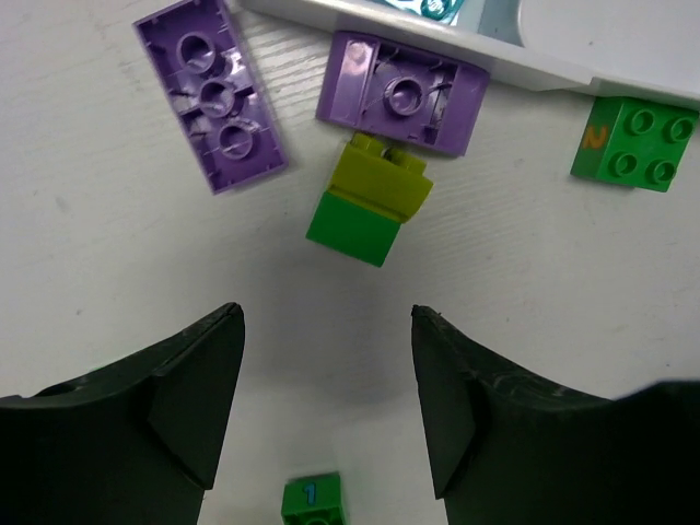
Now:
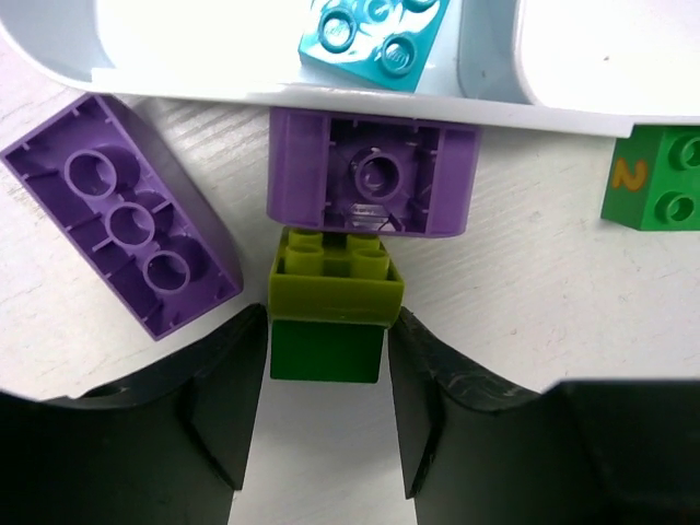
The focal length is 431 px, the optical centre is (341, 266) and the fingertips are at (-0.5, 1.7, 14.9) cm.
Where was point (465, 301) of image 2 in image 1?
[454, 223]
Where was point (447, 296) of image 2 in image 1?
[440, 216]
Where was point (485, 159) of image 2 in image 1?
[487, 105]
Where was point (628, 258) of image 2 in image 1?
[587, 211]
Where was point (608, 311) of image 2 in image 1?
[566, 253]
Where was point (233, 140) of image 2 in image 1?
[298, 56]
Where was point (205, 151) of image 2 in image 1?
[275, 60]
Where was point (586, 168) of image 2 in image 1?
[565, 131]
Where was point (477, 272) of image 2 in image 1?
[466, 200]
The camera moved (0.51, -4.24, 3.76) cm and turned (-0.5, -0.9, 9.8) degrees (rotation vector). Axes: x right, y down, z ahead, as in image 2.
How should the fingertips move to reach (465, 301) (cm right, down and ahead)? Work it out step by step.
In image 1: (454, 223)
Lens distortion: small
Without the rotation = (454, 223) rotated by (0.5, 0.9, -9.8) degrees = (452, 200)
Parallax in y = 200 - 301 = -101 px
Pixels from centre = 200 - 266 = -66 px
Depth = (focal length · move down - pixels from centre · move ahead) / parallax = (431 · (-4.24) - (-66) · 3.76) / (-101) = (-1827.44 - (-248.16)) / (-101) = -1579.28 / (-101) = 15.6 cm
Right of the camera = (x - centre x) · depth / focal length = (465 - 341) · 15.6 / 431 = 4.5 cm
Down from the camera = (y - centre y) · depth / focal length = (301 - 266) · 15.6 / 431 = 1.3 cm
From the fingertips = (right, down, depth) - fingertips = (4.5, 1.3, 15.6) - (-0.5, 1.7, 14.9) = (5.0, -0.4, 0.7) cm
Between the fingers? no
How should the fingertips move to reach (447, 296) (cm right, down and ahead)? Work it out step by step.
In image 1: (440, 216)
Lens distortion: small
Without the rotation = (440, 216) rotated by (0.5, 0.9, -9.8) degrees = (437, 195)
Parallax in y = 195 - 296 = -101 px
Pixels from centre = 195 - 266 = -71 px
Depth = (focal length · move down - pixels from centre · move ahead) / parallax = (431 · (-4.24) - (-71) · 3.76) / (-101) = (-1827.44 - (-266.96)) / (-101) = -1560.48 / (-101) = 15.5 cm
Right of the camera = (x - centre x) · depth / focal length = (447 - 341) · 15.5 / 431 = 3.8 cm
Down from the camera = (y - centre y) · depth / focal length = (296 - 266) · 15.5 / 431 = 1.1 cm
From the fingertips = (right, down, depth) - fingertips = (3.8, 1.1, 15.5) - (-0.5, 1.7, 14.9) = (4.3, -0.6, 0.6) cm
Between the fingers? maybe
